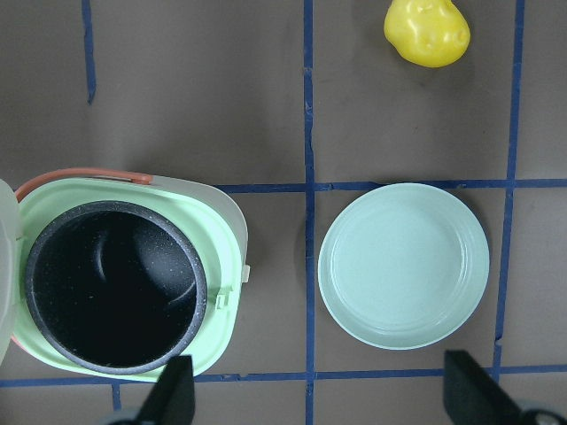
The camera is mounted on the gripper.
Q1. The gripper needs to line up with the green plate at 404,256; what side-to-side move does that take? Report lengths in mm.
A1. right 130 mm

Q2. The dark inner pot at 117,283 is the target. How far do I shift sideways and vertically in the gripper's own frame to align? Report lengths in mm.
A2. left 191 mm / down 42 mm

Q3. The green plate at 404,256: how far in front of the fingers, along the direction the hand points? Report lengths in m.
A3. approx. 0.333 m

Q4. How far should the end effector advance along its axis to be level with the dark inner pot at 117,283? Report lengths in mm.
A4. approx. 272 mm

